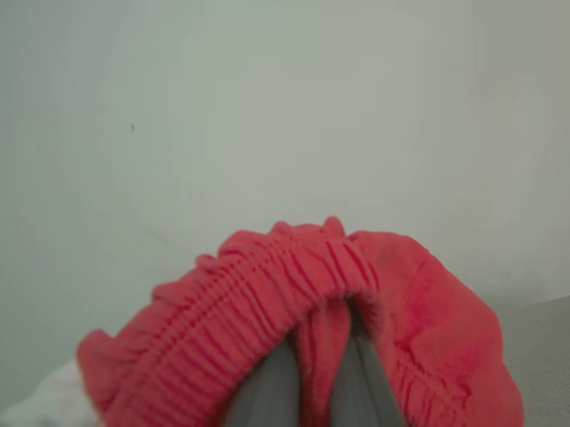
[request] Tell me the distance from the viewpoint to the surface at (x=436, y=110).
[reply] Roughly 50.3 centimetres
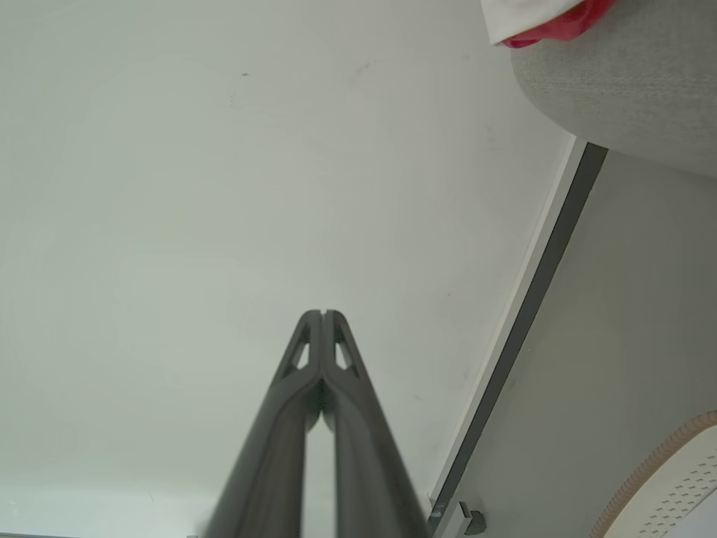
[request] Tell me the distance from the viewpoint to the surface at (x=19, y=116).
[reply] Roughly 49.4 centimetres
